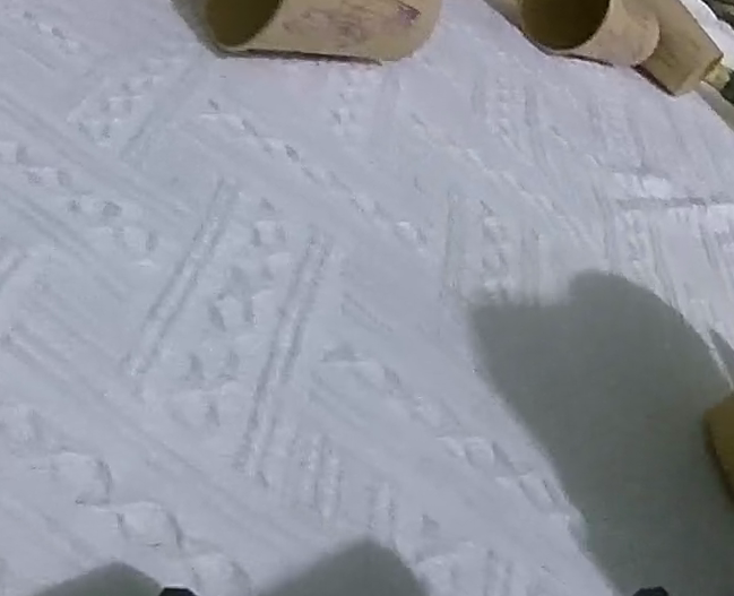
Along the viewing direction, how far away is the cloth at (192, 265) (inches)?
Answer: ~7.4 inches
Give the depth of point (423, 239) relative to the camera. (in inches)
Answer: ~9.3 inches
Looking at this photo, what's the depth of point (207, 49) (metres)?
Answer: ~0.272 metres
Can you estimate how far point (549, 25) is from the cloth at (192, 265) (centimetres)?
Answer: ~34.4 centimetres
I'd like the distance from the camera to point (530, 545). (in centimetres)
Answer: ~16.7 centimetres
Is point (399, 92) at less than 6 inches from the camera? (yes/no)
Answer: no
